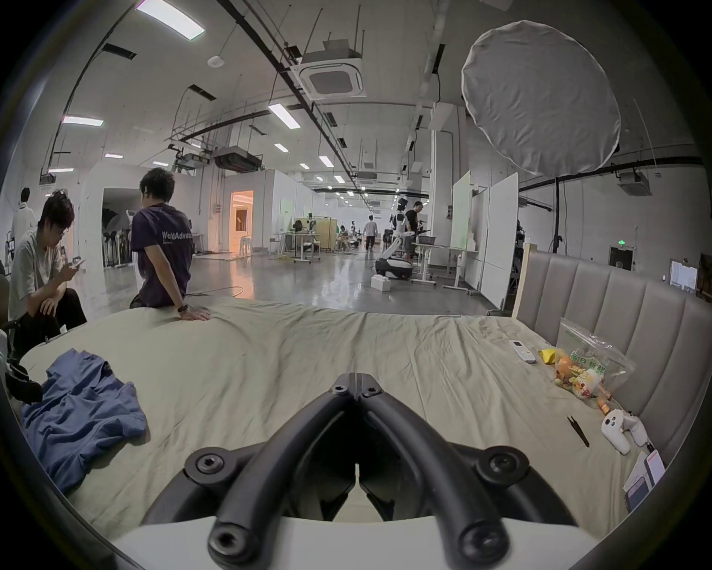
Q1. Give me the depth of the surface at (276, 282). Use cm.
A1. About 344.0 cm.

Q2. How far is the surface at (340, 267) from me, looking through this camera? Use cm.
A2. About 482.1 cm.

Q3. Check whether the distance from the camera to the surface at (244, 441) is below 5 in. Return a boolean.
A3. False

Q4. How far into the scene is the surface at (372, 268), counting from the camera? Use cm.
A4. About 487.5 cm.

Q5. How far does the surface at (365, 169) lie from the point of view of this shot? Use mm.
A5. About 6993 mm.

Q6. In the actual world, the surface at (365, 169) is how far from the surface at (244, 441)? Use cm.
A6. About 808.2 cm.

